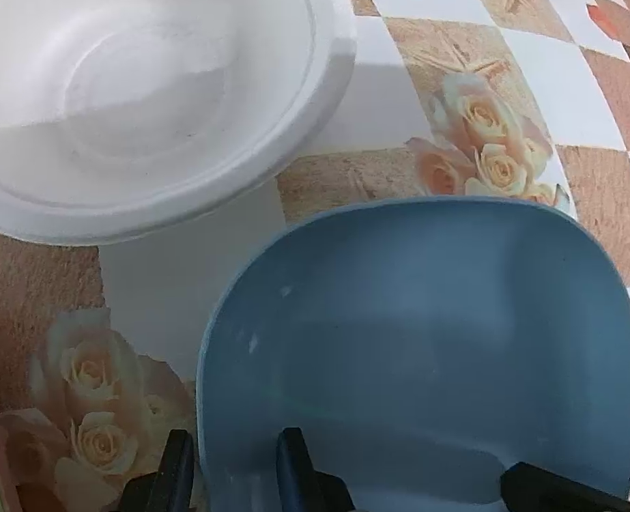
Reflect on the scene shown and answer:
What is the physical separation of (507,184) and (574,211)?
0.040 meters

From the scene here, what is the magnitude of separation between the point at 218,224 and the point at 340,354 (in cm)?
5.4

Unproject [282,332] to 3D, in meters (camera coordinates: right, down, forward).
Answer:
(-0.009, 0.022, 0.121)

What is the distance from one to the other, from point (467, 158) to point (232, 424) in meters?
0.130

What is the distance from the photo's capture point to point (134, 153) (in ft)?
0.418

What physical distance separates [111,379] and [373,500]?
0.092m

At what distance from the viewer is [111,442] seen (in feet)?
0.361

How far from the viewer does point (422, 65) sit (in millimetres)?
164

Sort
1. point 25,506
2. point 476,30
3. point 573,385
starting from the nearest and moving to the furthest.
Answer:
1. point 25,506
2. point 573,385
3. point 476,30

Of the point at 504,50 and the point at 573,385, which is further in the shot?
the point at 504,50

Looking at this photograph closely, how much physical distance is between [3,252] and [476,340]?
0.163 m

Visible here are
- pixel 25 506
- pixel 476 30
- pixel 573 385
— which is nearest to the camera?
pixel 25 506

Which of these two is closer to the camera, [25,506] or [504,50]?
[25,506]

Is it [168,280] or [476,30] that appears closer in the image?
[168,280]

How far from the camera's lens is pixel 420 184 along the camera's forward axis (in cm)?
15.0

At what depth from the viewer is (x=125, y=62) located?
0.440ft

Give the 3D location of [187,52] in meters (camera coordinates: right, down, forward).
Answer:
(-0.042, -0.077, 0.138)

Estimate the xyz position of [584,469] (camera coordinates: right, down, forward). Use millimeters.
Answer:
(103, 68, 116)

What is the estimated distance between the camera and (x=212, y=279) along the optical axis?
0.124 meters

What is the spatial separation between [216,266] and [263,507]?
74 millimetres

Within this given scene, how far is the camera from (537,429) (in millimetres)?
131

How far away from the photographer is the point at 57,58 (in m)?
0.128

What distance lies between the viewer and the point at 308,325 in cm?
12.4
